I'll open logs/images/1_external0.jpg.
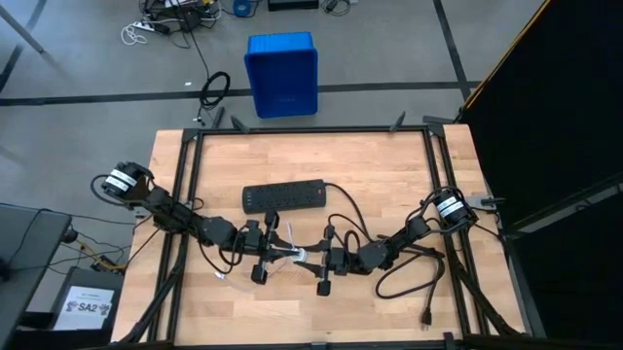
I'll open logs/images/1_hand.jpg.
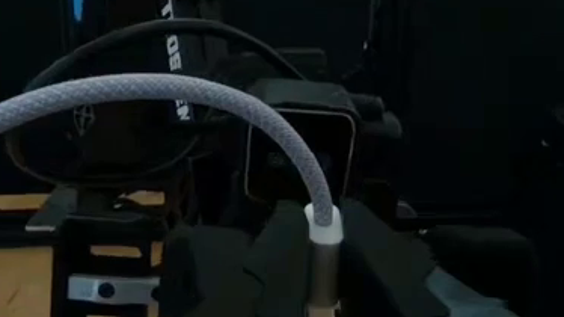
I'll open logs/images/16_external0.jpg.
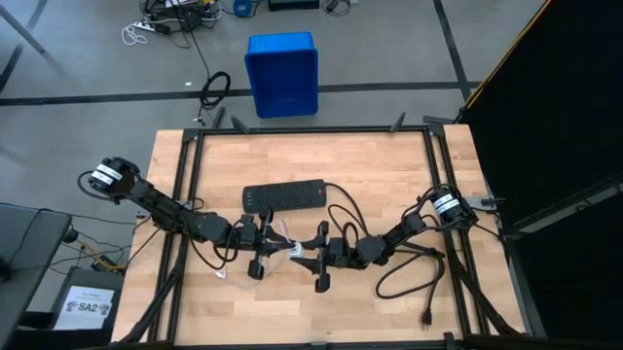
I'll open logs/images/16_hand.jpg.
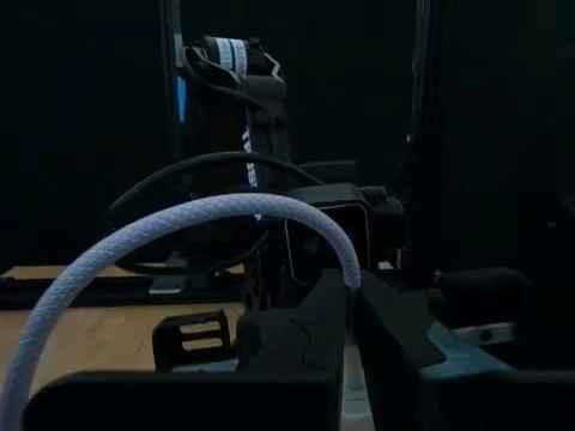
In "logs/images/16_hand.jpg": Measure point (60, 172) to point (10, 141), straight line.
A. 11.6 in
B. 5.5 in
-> B
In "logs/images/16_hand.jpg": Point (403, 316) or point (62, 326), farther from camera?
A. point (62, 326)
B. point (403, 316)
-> A
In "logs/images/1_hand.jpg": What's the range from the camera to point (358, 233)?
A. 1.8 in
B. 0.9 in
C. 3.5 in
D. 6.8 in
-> C
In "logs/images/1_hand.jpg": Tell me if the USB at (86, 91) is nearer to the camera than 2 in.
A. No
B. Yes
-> A
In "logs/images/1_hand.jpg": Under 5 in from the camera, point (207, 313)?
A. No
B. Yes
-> B
